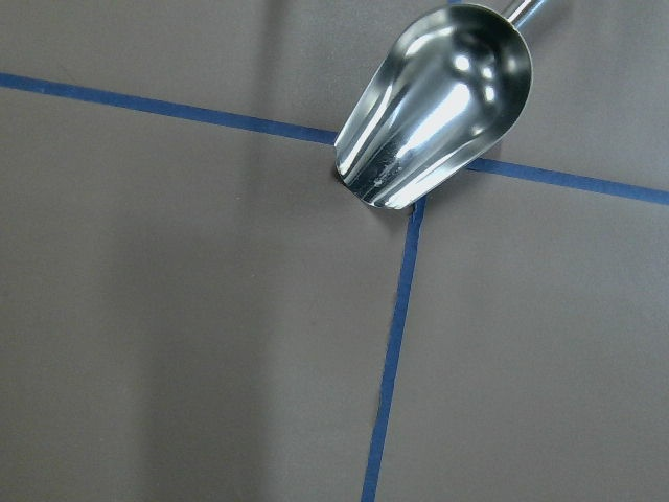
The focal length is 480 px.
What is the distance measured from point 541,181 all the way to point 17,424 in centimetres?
43.4

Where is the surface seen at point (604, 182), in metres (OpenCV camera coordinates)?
(0.206, -0.051, 0.370)

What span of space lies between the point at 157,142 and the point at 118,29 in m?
0.089

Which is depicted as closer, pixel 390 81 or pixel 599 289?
pixel 390 81

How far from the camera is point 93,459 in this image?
359 mm

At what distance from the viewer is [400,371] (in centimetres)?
36.6

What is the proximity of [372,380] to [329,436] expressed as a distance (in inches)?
2.09

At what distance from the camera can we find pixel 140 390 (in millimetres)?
360

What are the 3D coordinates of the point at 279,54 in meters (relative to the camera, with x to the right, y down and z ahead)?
(-0.042, -0.146, 0.364)

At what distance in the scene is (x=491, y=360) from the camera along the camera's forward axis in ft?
1.206

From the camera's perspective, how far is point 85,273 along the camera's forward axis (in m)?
0.359

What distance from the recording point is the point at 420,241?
366 mm

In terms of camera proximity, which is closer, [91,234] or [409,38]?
[409,38]

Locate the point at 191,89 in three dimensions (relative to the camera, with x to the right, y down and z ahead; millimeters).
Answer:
(-108, -120, 362)

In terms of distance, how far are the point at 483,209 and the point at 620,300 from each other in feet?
0.417

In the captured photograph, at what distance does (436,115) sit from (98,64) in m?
0.252

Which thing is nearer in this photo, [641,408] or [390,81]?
[390,81]

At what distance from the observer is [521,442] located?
368mm

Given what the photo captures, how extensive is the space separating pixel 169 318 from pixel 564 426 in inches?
12.23

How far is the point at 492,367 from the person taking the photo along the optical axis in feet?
1.206

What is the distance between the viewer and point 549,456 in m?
0.368
